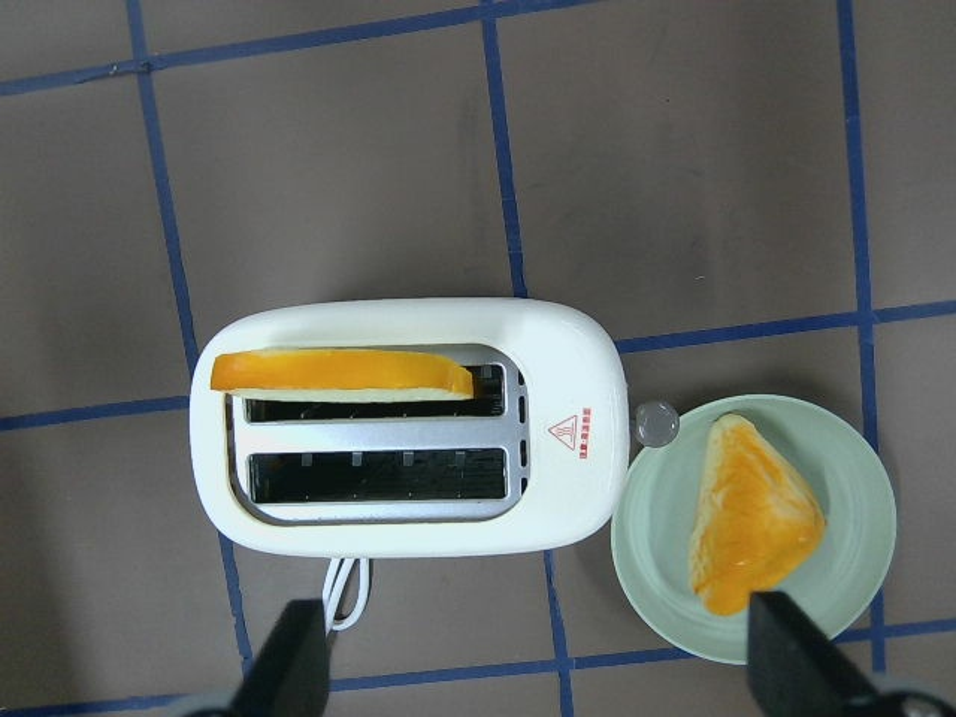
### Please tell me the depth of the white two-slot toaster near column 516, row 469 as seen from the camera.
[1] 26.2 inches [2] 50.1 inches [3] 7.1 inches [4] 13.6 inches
[4] 13.6 inches

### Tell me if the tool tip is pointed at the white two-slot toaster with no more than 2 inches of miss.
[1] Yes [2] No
[1] Yes

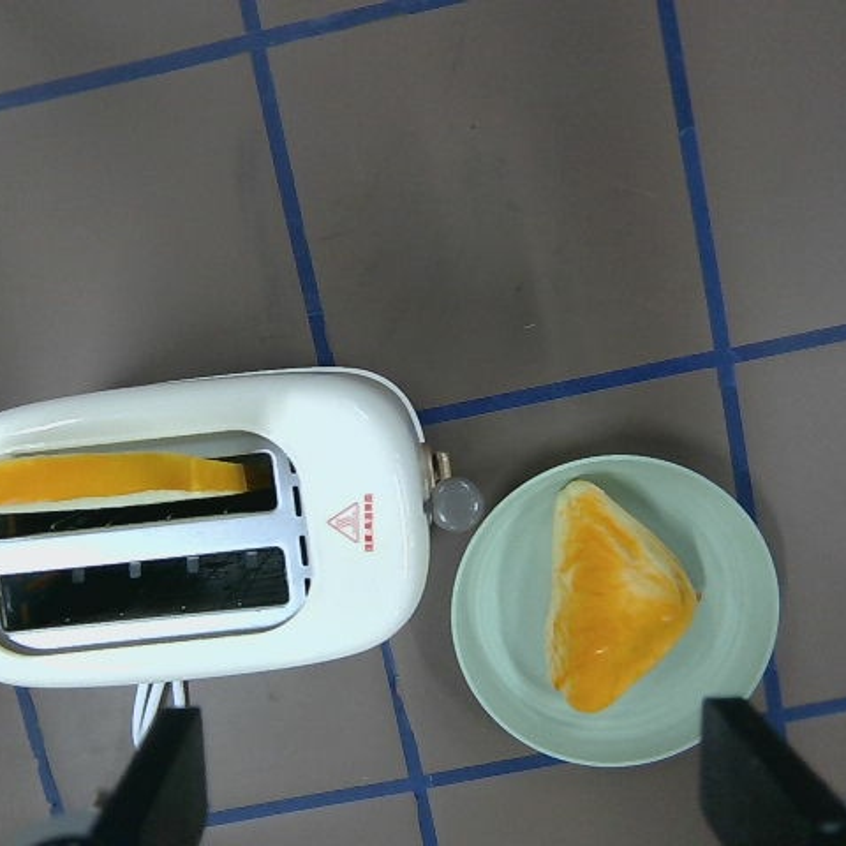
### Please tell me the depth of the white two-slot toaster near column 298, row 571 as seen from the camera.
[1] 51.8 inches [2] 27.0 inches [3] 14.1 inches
[3] 14.1 inches

